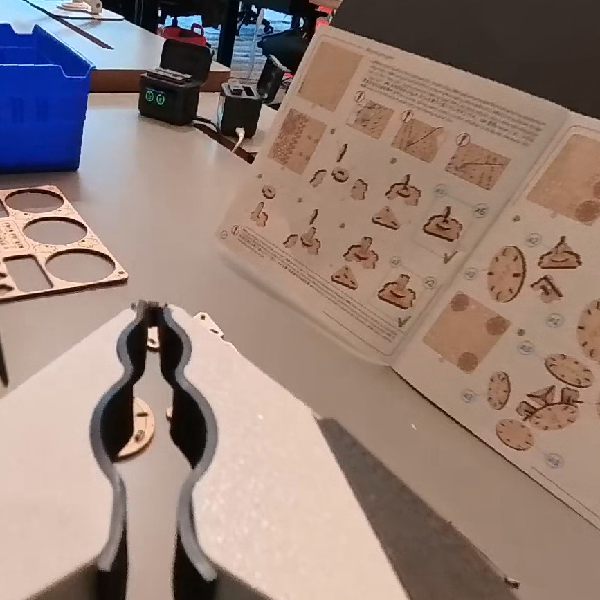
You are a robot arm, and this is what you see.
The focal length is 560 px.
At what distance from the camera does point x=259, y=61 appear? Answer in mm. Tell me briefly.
Somewhere near 4118 mm.
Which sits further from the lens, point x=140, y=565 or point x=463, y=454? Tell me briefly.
Point x=463, y=454 sits farther back.
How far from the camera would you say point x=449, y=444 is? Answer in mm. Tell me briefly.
About 343 mm from the camera.
